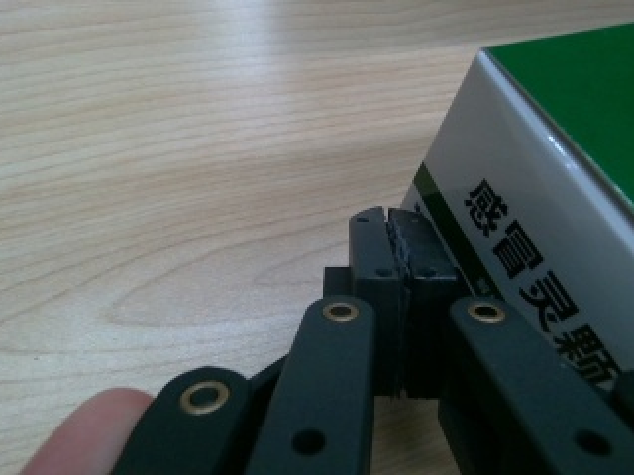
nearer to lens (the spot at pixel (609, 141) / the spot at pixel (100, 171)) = spot at pixel (609, 141)
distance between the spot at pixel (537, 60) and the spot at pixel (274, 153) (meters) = 0.087
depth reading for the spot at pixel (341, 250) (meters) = 0.131
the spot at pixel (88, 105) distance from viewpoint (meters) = 0.149
